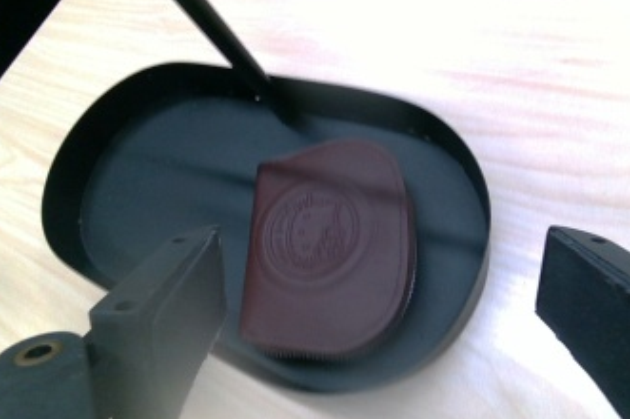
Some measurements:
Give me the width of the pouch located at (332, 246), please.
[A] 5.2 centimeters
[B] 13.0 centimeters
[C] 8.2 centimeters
C

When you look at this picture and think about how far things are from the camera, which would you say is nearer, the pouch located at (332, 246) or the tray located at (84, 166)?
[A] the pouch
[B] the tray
A

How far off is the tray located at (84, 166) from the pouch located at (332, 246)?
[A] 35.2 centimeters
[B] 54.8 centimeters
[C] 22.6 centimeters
C

